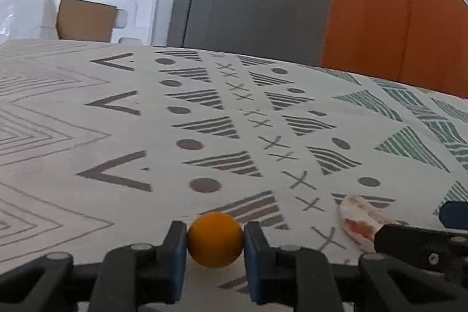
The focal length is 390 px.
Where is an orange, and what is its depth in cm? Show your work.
Pixel: (214, 236)
Opposite edges: (215, 212), (215, 267)
Size in pixels = 267 − 212 = 55 px
True size ≈ 2.2 cm
Distance = focal length × true size / size in pixels = 390 × 2.2 / 55 = 15.6 cm
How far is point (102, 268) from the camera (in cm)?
8.7
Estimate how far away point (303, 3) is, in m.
1.603
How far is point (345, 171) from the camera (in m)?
0.271
